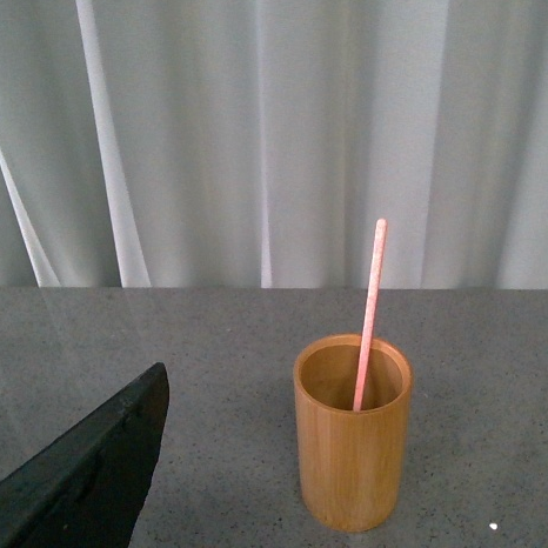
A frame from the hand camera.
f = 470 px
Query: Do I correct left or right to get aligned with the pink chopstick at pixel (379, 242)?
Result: Right.
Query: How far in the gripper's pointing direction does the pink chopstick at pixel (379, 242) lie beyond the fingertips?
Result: Close to 9.2 inches.
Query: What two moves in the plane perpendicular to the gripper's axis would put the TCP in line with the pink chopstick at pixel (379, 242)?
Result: The gripper should go 1.6 inches right and 3.3 inches down.
